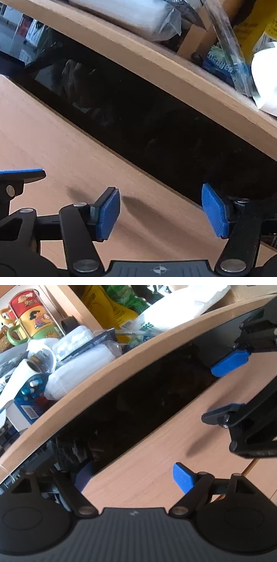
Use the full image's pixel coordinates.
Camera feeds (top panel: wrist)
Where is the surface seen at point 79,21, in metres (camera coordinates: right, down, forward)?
(-0.031, -0.059, 0.114)

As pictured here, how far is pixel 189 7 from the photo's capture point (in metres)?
0.16

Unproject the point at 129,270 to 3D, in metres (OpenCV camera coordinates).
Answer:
(-0.003, 0.033, 0.056)

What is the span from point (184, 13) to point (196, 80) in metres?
0.09

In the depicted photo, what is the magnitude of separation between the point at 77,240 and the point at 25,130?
0.453ft

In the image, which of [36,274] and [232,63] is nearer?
[36,274]

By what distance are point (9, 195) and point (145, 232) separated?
0.305 feet

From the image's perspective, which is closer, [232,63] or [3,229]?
[3,229]

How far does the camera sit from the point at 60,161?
17.7 centimetres

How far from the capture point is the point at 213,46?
0.19 m

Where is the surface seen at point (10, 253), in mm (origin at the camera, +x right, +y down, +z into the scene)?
(-37, 32, 58)

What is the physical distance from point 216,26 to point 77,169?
156mm

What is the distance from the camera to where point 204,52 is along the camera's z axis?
0.20 m

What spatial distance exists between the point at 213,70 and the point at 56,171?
0.15 m

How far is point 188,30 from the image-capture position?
206 mm

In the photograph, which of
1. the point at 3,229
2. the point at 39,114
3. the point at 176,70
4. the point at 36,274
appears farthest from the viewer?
the point at 39,114

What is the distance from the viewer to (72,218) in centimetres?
8.4

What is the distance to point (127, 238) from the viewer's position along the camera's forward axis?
0.17m

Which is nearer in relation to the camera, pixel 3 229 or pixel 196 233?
pixel 3 229

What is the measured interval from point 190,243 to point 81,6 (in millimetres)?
180

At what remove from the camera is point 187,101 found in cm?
10.9

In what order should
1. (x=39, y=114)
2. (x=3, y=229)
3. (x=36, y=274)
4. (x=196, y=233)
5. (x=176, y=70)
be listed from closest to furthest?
(x=36, y=274), (x=3, y=229), (x=176, y=70), (x=196, y=233), (x=39, y=114)

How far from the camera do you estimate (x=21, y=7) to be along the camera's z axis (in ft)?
0.41
